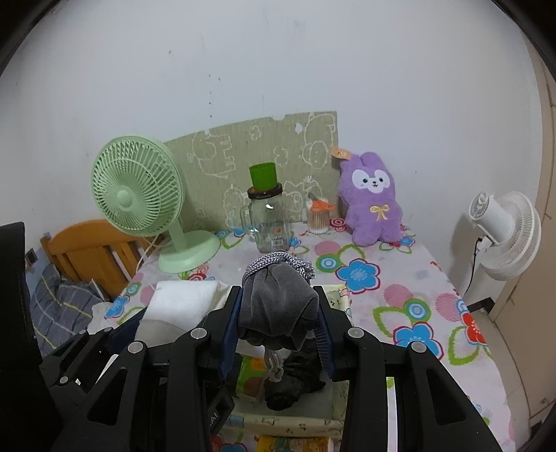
<question>I need to know: is the spot at pixel x=369, y=299 over 200 mm from the camera?</question>
<answer>yes</answer>
<question>Can you tell if the spot at pixel x=204, y=296 is closer to the camera than the spot at pixel x=271, y=203?</question>
<answer>yes</answer>
<question>What's the depth of the spot at pixel x=201, y=328 in this frame? Report lengths in millimetres.</question>
<answer>around 78 mm</answer>
<question>Let me know whether the spot at pixel x=181, y=198 is farther from the camera than 300 mm.</question>
<answer>yes</answer>
<question>Is the spot at pixel x=300, y=209 farther from the camera than the spot at pixel x=245, y=70?</question>
<answer>yes</answer>
<question>I want to know how far the spot at pixel x=181, y=198 is from the spot at pixel x=204, y=296. Report lengths in millimetres.</question>
<answer>around 277 mm</answer>
